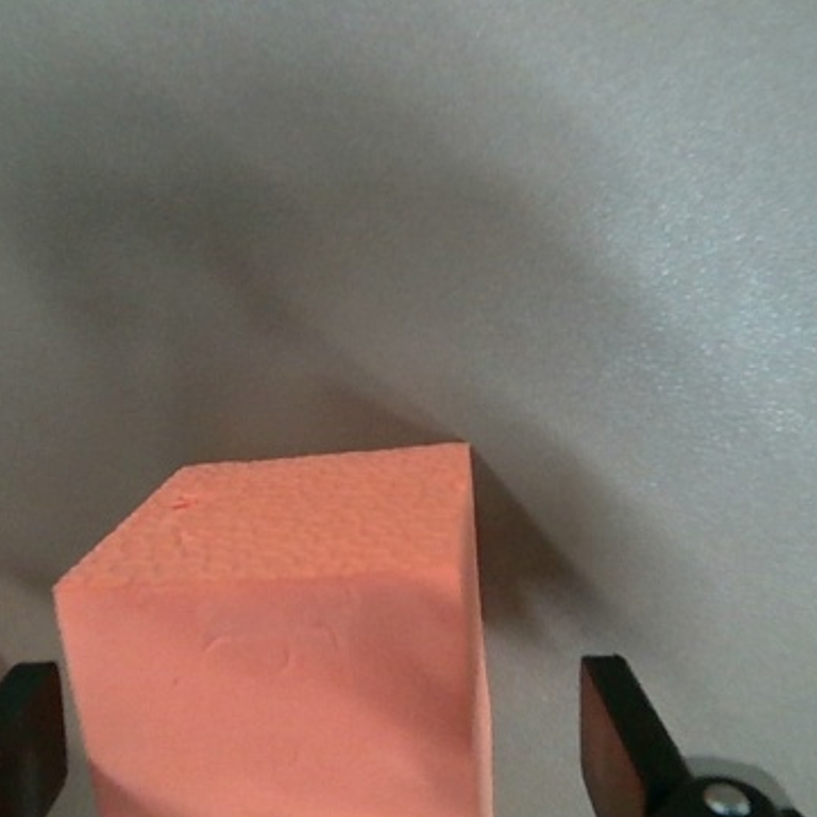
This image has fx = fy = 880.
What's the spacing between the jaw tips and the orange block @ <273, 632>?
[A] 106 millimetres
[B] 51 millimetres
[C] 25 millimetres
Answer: B
